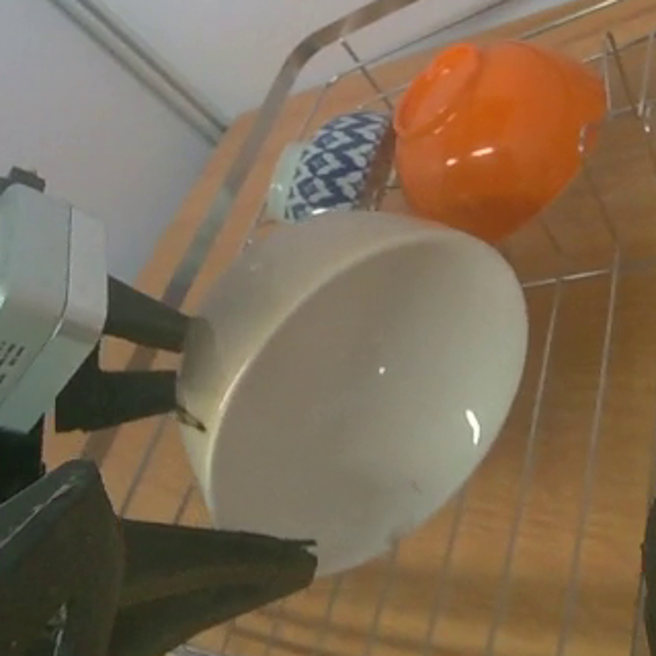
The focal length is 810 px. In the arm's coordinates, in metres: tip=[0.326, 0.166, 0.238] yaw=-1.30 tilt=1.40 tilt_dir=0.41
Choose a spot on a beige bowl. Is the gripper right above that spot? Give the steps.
Beige bowl: pixel (365, 382)
Going straight down, the gripper lands: below the picture
Offset right in the picture ≈ -0.075 m
Offset up in the picture ≈ 0.116 m
Picture right, in the arm's axes = (cos(yaw), sin(yaw)) = (cos(-1.30), sin(-1.30)) = (0.267, -0.964)
Picture up, in the arm's axes = (-sin(yaw), cos(yaw)) = (0.964, 0.267)
Move = offset right × picture right + offset up × picture up = -0.075 × (0.267, -0.964) + 0.116 × (0.964, 0.267) = (0.092, 0.103) m
New position = tip + move = (0.326, 0.166) + (0.092, 0.103) = (0.418, 0.269) m
Length of the move = √(0.092² + 0.103²) = 0.138 m
Lined up (within 0.02 m)? 0.138 ≥ 0.02, so no
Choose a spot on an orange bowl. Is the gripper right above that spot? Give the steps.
Orange bowl: pixel (497, 136)
Going straight down, the gripper lands: below the picture
Offset right in the picture ≈ -0.026 m
Offset up in the picture ≈ 0.248 m
Picture right, in the arm's axes = (cos(yaw), sin(yaw)) = (cos(-1.30), sin(-1.30)) = (0.267, -0.964)
Picture up, in the arm's axes = (-sin(yaw), cos(yaw)) = (0.964, 0.267)
Move = offset right × picture right + offset up × picture up = -0.026 × (0.267, -0.964) + 0.248 × (0.964, 0.267) = (0.232, 0.091) m
New position = tip + move = (0.326, 0.166) + (0.232, 0.091) = (0.558, 0.257) m
Length of the move = √(0.232² + 0.091²) = 0.249 m
Lined up (within 0.02 m)? 0.249 ≥ 0.02, so no
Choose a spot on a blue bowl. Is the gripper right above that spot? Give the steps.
Blue bowl: pixel (337, 165)
Going straight down, the gripper lands: below the picture
Offset right in the picture ≈ -0.116 m
Offset up in the picture ≈ 0.298 m
Picture right, in the arm's axes = (cos(yaw), sin(yaw)) = (cos(-1.30), sin(-1.30)) = (0.267, -0.964)
Picture up, in the arm's axes = (-sin(yaw), cos(yaw)) = (0.964, 0.267)
Move = offset right × picture right + offset up × picture up = -0.116 × (0.267, -0.964) + 0.298 × (0.964, 0.267) = (0.256, 0.191) m
New position = tip + move = (0.326, 0.166) + (0.256, 0.191) = (0.582, 0.357) m
Length of the move = √(0.256² + 0.191²) = 0.319 m
Lined up (within 0.02 m)? 0.319 ≥ 0.02, so no
